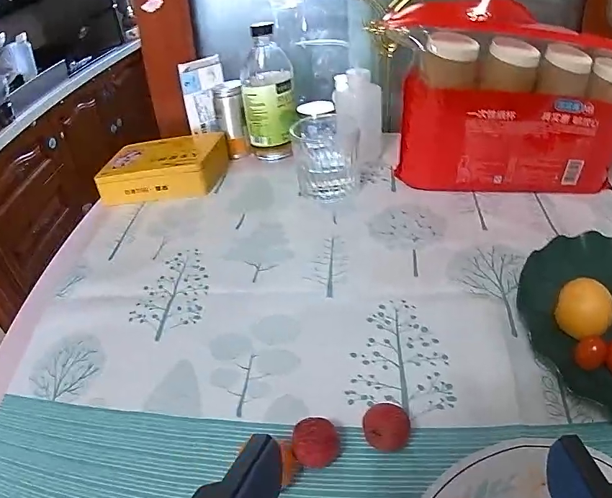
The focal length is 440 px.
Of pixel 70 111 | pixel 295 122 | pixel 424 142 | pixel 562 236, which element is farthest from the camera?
pixel 70 111

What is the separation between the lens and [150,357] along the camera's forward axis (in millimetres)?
379

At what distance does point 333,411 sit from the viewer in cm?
31.3

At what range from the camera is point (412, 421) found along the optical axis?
29.6cm

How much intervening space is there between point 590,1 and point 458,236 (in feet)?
1.494

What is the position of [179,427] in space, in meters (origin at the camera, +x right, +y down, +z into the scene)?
(-0.105, 0.133, 0.319)

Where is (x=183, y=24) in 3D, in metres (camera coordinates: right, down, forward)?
(-0.210, -0.356, 0.623)

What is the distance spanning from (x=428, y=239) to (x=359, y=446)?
24.4cm

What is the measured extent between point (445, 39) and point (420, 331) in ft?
0.977

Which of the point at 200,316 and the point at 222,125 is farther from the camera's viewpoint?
the point at 222,125

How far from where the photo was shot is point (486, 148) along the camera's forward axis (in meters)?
0.473

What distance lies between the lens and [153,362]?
375mm

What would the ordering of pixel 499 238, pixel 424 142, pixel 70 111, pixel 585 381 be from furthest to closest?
pixel 70 111 > pixel 424 142 > pixel 499 238 > pixel 585 381

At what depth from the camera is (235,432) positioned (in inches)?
12.22

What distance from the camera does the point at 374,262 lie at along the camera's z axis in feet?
1.431

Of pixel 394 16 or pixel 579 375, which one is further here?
pixel 394 16

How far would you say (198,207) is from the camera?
0.567 metres

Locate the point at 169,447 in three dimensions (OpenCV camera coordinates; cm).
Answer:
(-11.2, 14.4, 30.6)

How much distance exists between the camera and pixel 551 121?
17.11 inches

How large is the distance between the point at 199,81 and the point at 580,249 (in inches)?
22.83

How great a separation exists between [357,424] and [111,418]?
0.211 metres

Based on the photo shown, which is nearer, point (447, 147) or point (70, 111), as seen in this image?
point (447, 147)

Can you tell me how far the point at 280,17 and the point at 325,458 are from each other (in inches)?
24.26
